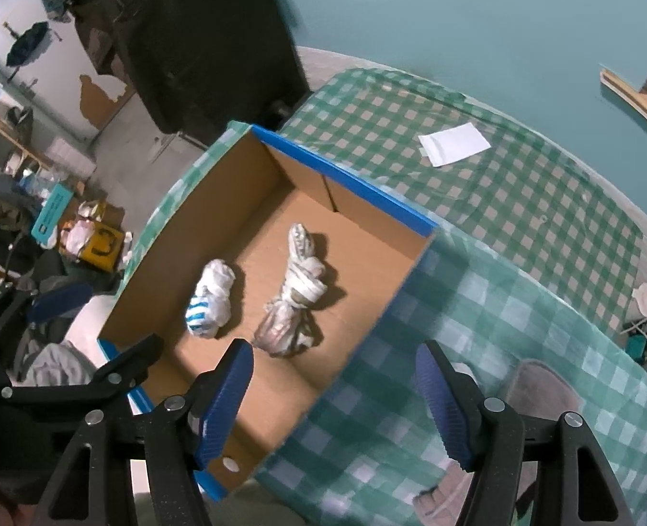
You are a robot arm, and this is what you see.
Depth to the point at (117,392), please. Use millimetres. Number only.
102
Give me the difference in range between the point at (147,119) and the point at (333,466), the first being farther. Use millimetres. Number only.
1439
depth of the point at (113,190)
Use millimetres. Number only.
1553
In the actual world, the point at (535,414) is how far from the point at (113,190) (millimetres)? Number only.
2183
